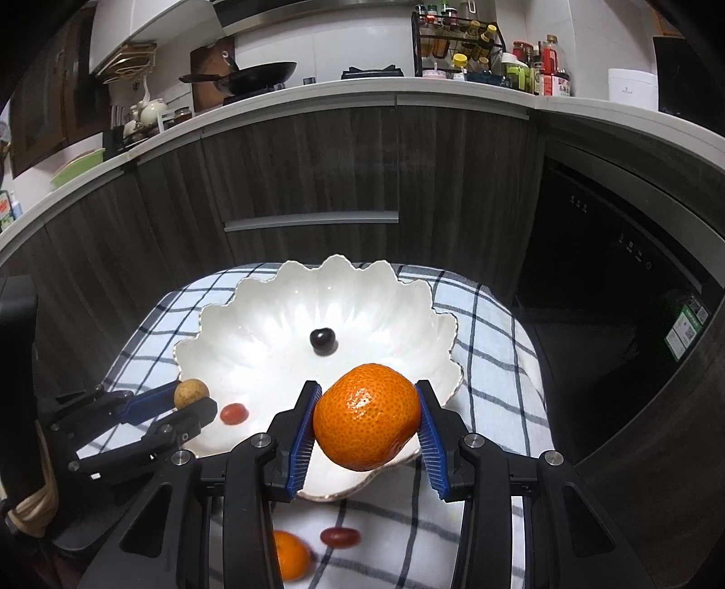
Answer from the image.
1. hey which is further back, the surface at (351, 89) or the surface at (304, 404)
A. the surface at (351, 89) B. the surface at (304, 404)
A. the surface at (351, 89)
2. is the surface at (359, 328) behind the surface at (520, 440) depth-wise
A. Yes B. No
A. Yes
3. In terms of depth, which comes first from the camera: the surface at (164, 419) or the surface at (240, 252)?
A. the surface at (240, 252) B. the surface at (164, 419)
B. the surface at (164, 419)
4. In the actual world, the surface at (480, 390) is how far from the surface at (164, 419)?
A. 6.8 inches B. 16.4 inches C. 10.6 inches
C. 10.6 inches
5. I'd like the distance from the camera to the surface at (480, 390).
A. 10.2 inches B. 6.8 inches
A. 10.2 inches
